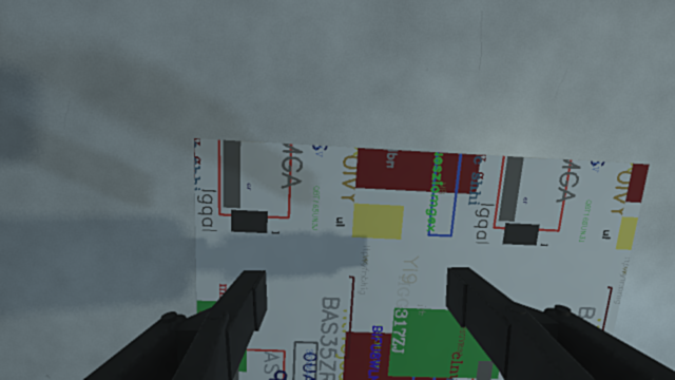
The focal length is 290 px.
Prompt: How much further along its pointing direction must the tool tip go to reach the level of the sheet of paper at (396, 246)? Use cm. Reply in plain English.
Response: Along the tool axis, the sheet of paper at (396, 246) sits beyond the tool tip by 5.6 centimetres.

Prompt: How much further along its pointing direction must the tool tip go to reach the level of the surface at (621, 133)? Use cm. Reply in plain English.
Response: Along the tool axis, the surface at (621, 133) sits beyond the tool tip by 5.7 centimetres.

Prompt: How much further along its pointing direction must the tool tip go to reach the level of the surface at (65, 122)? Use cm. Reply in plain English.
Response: Along the tool axis, the surface at (65, 122) sits beyond the tool tip by 5.4 centimetres.

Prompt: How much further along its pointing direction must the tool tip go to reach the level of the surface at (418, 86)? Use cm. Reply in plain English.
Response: Along the tool axis, the surface at (418, 86) sits beyond the tool tip by 5.6 centimetres.

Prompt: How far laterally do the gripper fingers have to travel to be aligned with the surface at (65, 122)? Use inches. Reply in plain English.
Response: Seen from the wrist camera, the surface at (65, 122) is offset from the fingertips by 6.9 inches left.

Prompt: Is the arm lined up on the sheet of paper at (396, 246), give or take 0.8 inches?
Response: no

